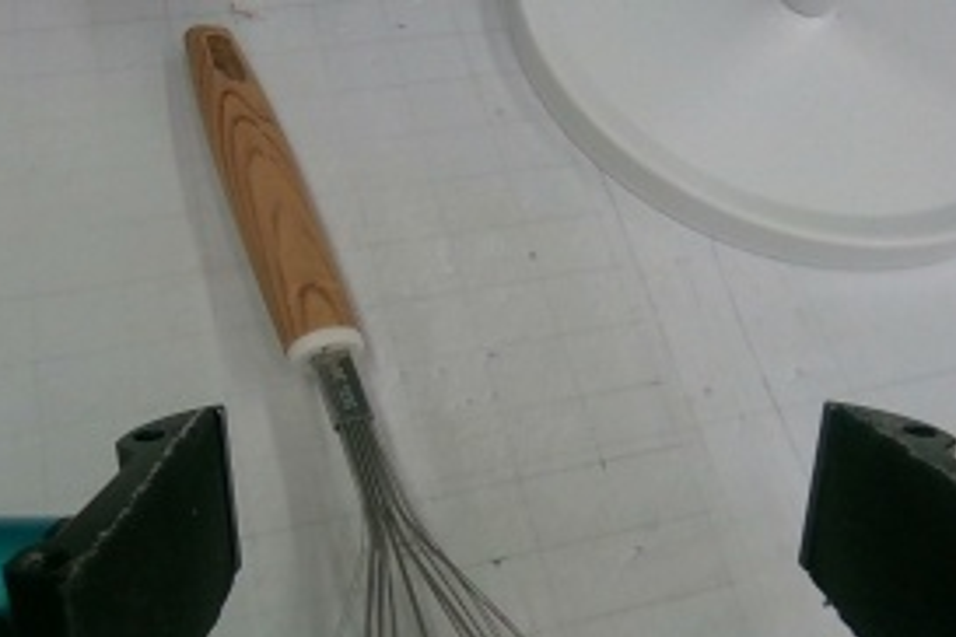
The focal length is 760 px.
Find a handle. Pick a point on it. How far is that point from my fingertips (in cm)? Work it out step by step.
Where the fingertips would meet: pixel (500, 463), depth ≈ 11.2 cm
Handle: pixel (285, 236), depth ≈ 19.5 cm
Forward = object depth − fingertip depth = 19.5 − 11.2 = 8.3 cm
Right of the fingertips ≈ -4.9 cm
Down from the fingertips ≈ -5.4 cm
Total distance = √(forward² + right² + down²) = √(8.3² + (-4.9)² + (-5.4)²) = 11.0 cm
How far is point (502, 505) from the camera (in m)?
0.196
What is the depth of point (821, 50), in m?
0.259
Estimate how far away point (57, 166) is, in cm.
22.0
